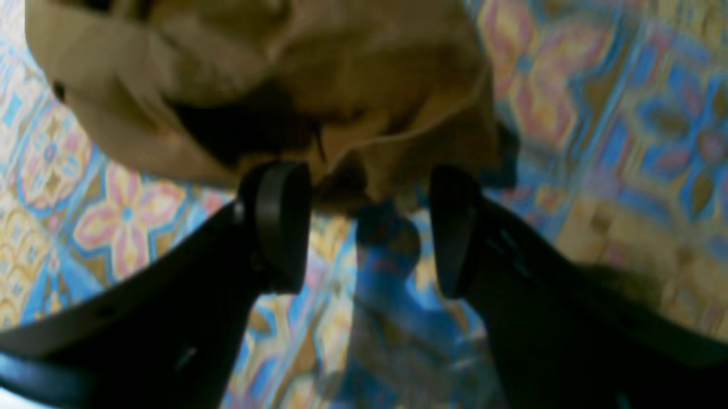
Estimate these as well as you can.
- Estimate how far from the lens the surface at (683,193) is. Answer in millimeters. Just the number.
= 134
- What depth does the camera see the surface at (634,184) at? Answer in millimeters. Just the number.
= 138
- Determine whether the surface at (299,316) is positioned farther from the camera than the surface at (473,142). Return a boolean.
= true
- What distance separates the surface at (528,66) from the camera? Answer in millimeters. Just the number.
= 156
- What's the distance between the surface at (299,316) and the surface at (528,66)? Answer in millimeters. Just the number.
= 171
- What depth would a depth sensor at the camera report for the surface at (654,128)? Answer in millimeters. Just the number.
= 140
